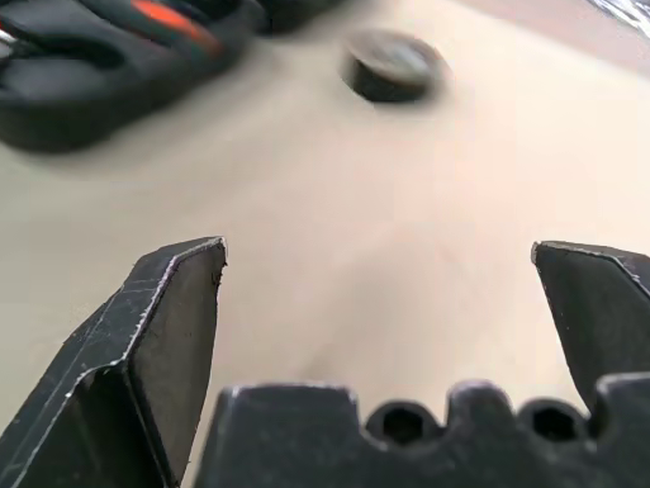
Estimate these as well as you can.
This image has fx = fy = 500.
The vector from pixel [344, 52] to the tape roll @ [390, 62] has a length of 3.2 cm.
Taking depth into account, pixel [223, 4] and pixel [591, 293] are 24.8 cm apart.
As the crow flies, pixel [165, 473] to pixel [418, 222] is 14.6 cm.
